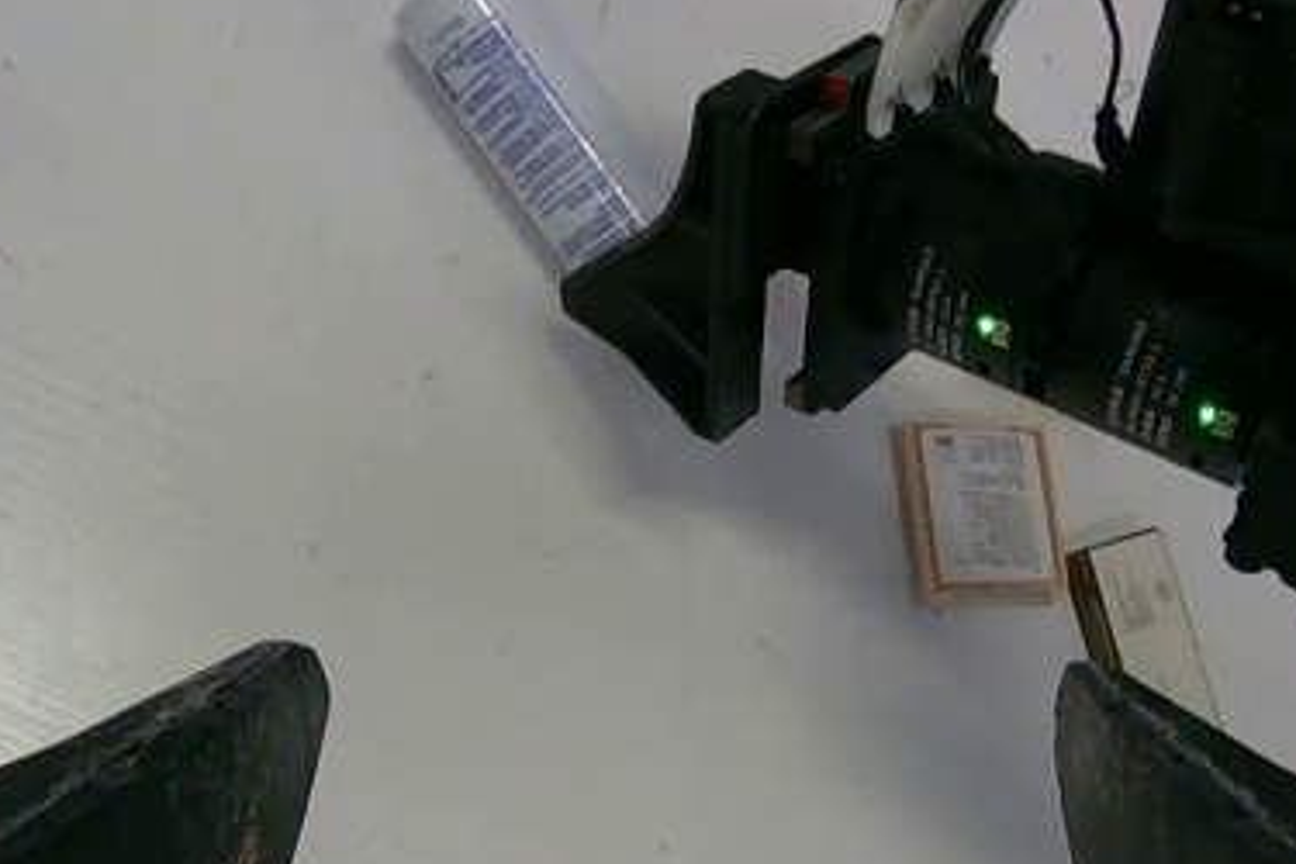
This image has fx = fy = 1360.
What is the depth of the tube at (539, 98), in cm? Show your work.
Real size ~ 4.2 cm
Edges: (475, 142), (586, 67)
Size in pixels = sqrt((586 - 475)**2 + (142 - 67)**2) = 134 px
Depth = focal length * real size / size in pixels = 1360 * 4.2 / 134 = 42.6 cm
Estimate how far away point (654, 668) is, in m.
0.437
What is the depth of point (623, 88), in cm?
47.6
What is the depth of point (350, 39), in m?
0.424
